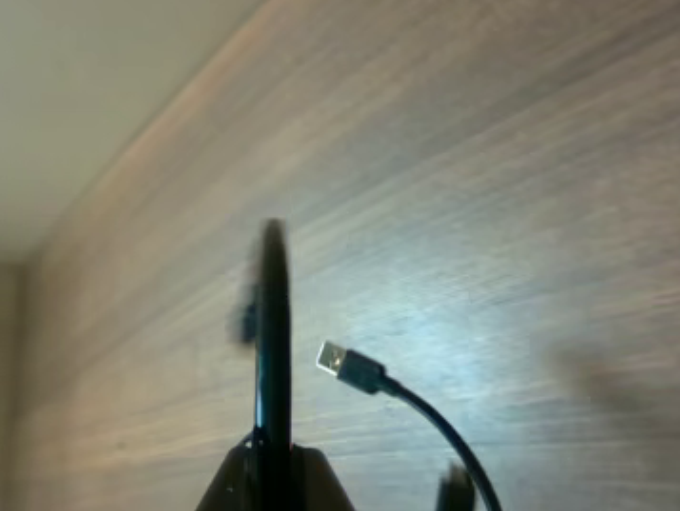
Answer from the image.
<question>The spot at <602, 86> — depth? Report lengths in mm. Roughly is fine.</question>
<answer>312</answer>
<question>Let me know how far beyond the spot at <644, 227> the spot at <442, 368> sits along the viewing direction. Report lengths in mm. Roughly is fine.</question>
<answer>70</answer>
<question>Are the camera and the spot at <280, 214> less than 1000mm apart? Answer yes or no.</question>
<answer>Yes</answer>
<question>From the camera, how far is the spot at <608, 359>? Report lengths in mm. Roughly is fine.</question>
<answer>293</answer>
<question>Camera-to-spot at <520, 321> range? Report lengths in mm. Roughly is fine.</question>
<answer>327</answer>
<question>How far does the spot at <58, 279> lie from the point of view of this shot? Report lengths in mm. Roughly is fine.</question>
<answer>904</answer>
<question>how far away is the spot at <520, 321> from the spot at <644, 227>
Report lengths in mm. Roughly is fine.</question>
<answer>74</answer>
